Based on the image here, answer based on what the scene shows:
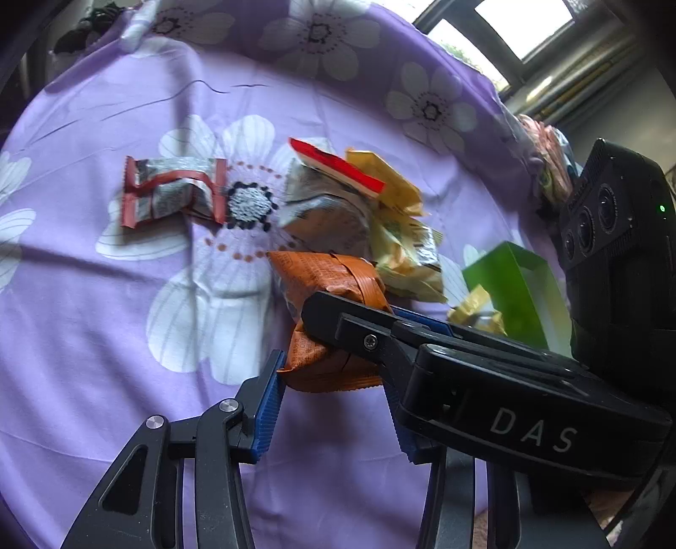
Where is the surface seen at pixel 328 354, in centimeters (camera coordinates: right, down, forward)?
(-0.3, 2.7, 10.5)

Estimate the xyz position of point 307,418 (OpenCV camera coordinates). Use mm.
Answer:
(-16, 75, 136)

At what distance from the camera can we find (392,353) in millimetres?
73

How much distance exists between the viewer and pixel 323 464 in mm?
125

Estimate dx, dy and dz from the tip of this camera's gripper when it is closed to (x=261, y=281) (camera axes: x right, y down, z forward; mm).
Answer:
(-47, -40, 33)

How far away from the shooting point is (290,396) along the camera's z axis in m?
0.138

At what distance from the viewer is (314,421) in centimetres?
13.7

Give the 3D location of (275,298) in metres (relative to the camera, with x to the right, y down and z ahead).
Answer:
(-0.038, 0.006, 0.162)

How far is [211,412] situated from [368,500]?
4.86 inches

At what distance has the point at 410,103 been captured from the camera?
1.430 ft

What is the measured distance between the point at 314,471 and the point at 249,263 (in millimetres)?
135

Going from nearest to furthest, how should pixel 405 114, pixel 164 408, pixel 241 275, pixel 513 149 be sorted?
1. pixel 164 408
2. pixel 241 275
3. pixel 405 114
4. pixel 513 149

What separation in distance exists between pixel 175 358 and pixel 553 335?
48.5 centimetres

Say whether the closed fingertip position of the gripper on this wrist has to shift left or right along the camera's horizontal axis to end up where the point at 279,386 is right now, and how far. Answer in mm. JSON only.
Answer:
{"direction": "left", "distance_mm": 23}

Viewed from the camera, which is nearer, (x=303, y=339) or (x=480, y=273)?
(x=303, y=339)

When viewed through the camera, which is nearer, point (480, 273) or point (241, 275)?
point (241, 275)

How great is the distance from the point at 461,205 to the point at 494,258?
0.169m

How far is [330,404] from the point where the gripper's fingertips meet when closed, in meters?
0.039

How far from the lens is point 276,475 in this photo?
0.360 ft

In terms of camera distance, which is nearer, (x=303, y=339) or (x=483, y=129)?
(x=303, y=339)

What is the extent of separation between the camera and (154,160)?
0.455ft

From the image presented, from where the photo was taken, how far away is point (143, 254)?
0.420 ft

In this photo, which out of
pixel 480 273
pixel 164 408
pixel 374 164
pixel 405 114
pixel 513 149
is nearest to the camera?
pixel 164 408

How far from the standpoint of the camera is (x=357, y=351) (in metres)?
0.089

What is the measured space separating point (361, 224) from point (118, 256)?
0.162 meters

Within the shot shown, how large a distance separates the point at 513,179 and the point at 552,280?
36.6 cm

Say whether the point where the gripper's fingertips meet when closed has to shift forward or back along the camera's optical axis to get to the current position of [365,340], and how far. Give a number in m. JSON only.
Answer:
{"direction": "back", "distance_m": 0.044}
